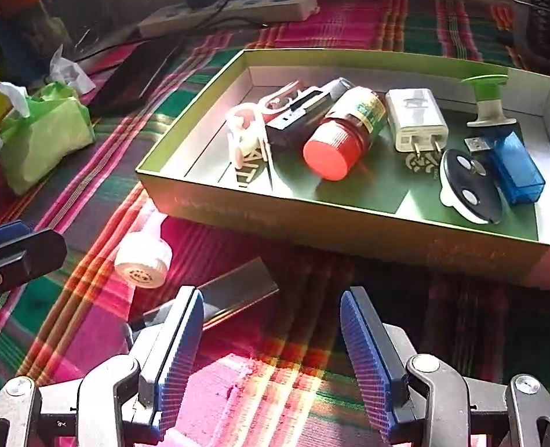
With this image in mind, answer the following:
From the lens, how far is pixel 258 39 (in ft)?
1.146

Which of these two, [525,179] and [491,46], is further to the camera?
[491,46]

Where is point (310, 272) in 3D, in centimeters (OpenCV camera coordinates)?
(1.7, 2.3, 16.8)

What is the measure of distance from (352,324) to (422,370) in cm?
3.3

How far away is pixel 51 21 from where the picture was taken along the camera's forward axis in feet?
1.388

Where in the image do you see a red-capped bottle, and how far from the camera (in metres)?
(337, 148), 0.175 metres

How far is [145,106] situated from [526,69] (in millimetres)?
357

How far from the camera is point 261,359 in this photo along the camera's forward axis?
0.146 m

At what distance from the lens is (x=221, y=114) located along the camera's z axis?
24.7cm

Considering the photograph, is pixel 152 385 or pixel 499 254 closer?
pixel 152 385

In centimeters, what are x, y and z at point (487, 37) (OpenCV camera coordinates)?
(22.7, -19.3, 29.1)

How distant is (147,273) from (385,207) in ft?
0.411

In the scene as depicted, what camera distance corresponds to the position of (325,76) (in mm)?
250

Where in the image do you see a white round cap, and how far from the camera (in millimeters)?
(142,260), 162 millimeters

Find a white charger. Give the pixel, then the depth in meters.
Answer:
(416, 120), 0.188 meters

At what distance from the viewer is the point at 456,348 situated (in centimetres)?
13.0

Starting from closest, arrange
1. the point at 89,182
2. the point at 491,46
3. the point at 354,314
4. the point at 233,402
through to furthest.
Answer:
1. the point at 354,314
2. the point at 233,402
3. the point at 89,182
4. the point at 491,46

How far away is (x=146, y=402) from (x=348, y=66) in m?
0.241

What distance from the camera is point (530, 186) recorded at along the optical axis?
152 millimetres

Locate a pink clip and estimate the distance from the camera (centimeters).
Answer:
(248, 135), 21.5 centimeters

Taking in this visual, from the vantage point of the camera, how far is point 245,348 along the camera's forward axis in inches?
5.91

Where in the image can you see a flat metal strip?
(225, 289)

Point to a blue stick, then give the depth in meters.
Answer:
(513, 164), 0.161 meters
